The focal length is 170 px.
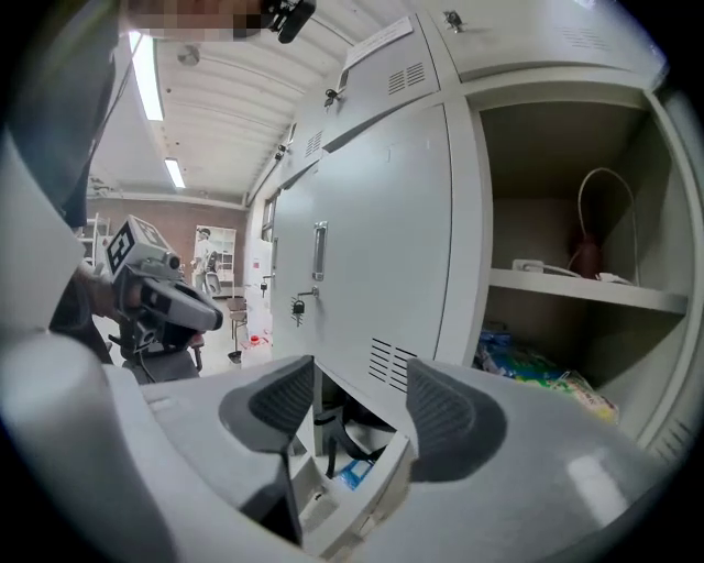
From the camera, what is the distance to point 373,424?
1.204 feet

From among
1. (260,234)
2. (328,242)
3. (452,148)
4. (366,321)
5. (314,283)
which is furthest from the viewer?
(260,234)

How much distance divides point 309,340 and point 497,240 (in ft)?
1.901

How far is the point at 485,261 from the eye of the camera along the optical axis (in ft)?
0.453

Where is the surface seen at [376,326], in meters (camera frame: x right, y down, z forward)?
(0.032, 0.067, 0.219)

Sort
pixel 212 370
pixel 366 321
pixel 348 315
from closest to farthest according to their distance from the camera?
1. pixel 366 321
2. pixel 348 315
3. pixel 212 370

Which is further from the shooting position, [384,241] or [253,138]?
[253,138]

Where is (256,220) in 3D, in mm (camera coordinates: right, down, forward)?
(-2305, -1347, 3549)

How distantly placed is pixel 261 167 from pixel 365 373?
152.71 inches

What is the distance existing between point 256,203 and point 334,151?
4.165 meters

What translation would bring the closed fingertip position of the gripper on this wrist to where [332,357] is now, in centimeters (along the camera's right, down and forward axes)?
(-3.0, 9.5, 17.7)

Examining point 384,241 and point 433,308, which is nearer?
point 433,308

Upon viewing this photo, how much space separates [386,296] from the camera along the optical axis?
20.9cm

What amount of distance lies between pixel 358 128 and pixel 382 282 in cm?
28.4

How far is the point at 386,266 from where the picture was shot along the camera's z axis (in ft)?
0.687

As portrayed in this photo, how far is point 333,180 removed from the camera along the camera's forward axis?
0.941ft

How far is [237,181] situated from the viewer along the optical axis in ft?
10.134

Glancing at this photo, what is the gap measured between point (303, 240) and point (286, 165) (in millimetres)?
339

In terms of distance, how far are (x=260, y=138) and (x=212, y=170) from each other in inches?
62.67

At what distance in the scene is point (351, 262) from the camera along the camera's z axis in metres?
0.252

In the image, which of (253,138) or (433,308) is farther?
(253,138)

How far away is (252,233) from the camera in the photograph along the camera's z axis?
3.533m

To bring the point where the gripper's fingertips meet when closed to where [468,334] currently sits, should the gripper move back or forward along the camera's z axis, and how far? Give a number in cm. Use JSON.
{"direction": "forward", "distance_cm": 3.4}

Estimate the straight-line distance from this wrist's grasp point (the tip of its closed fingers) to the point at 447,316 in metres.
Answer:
0.116

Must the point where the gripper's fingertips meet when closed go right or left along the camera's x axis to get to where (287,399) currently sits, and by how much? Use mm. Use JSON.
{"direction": "left", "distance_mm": 29}

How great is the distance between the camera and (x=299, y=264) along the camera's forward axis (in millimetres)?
394

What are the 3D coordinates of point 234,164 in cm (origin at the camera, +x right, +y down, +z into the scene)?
(-228.6, -217.3, 244.7)
